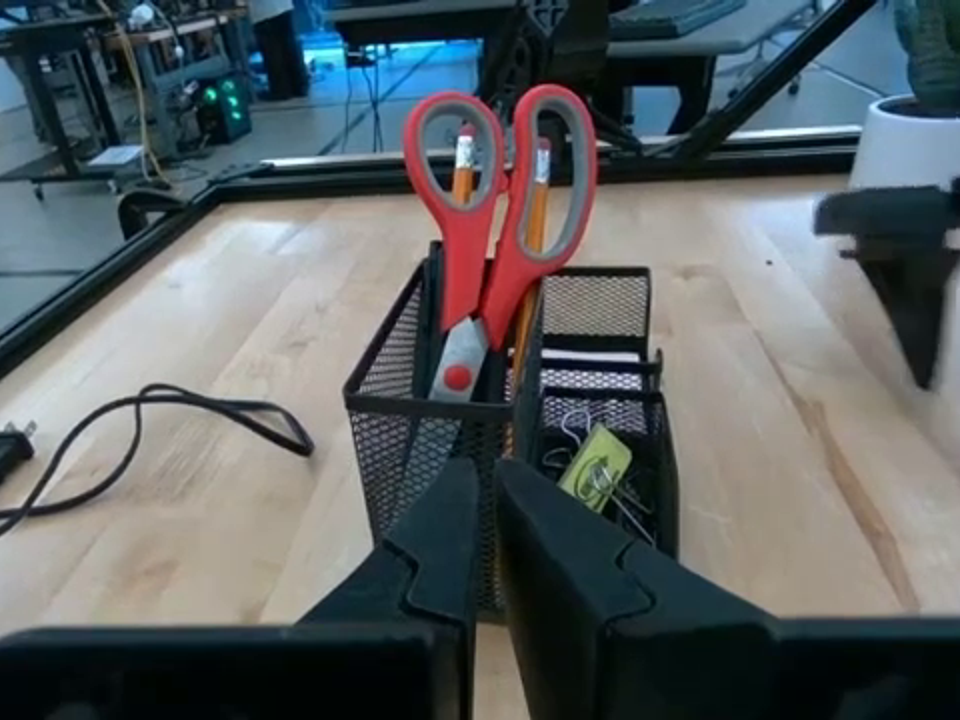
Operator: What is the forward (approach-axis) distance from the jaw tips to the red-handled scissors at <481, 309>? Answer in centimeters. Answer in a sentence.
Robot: Only counting the approach direction, the red-handled scissors at <481, 309> is forward of the fingertip plane by 13.0 centimeters.
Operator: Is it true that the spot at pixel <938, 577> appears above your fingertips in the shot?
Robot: No.
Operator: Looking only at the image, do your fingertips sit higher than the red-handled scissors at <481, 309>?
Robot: No.
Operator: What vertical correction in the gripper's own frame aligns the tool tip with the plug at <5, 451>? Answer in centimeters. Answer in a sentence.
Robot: The TCP, moving up or down in the gripper's own frame to center on the plug at <5, 451>, needs to go 10.6 centimeters down.
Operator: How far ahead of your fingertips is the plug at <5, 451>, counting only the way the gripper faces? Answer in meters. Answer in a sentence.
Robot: Ignoring sideways offset, the plug at <5, 451> is ahead of the fingertips along the tool axis by 0.215 meters.
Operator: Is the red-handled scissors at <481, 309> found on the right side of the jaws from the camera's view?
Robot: yes
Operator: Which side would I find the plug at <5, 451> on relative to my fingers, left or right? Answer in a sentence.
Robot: Horizontally, the plug at <5, 451> is offset from the gripper to the left.
